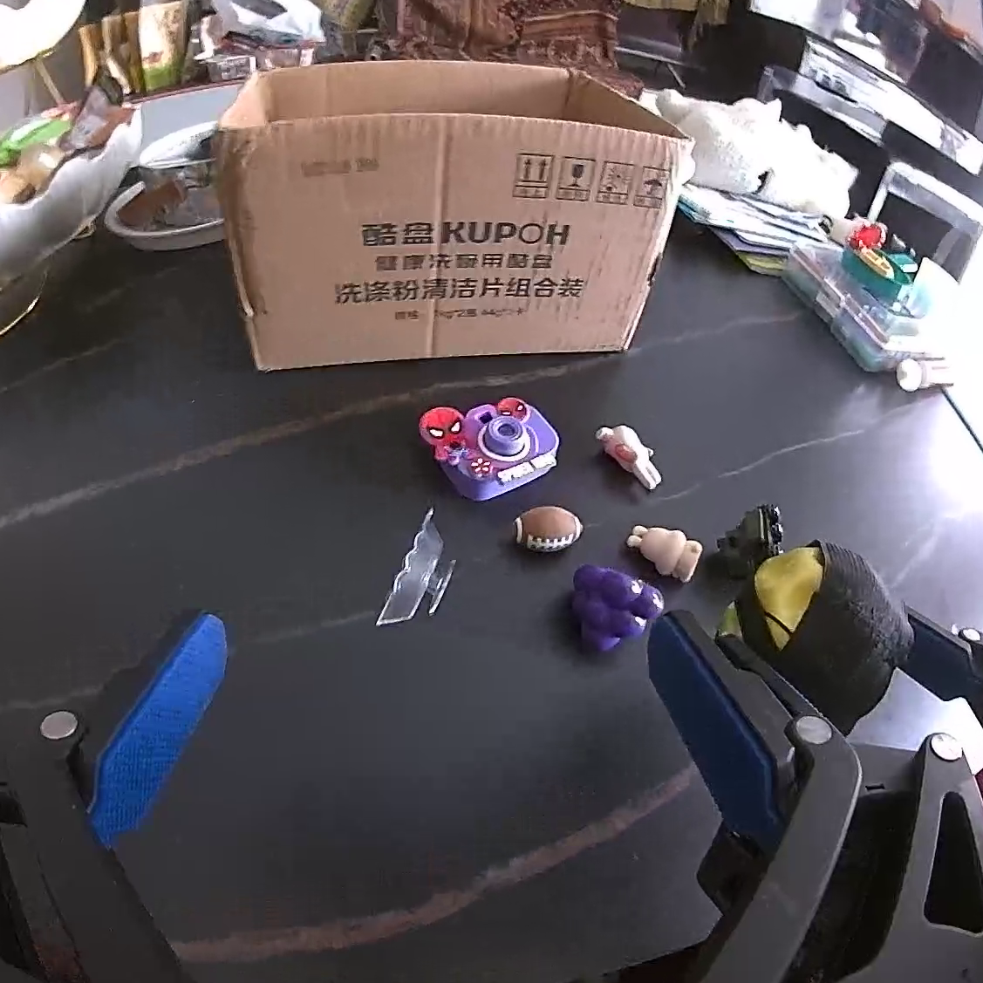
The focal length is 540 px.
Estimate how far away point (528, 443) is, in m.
0.258
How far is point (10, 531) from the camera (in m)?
0.233
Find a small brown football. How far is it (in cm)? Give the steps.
Pixel: (549, 529)
Edge pixels: (515, 529), (583, 529)
Span in pixels = 583 − 515 = 68 px
Real span ≈ 3.1 cm
Depth = focal length × real span / span in pixels = 540 × 3.1 / 68 = 24.6 cm
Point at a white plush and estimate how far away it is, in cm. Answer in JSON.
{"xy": [756, 144], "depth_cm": 42.0}
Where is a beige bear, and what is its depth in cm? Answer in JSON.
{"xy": [666, 551], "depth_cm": 22.7}
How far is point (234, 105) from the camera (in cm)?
22.2
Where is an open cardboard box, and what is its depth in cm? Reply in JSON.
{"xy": [451, 222], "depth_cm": 24.6}
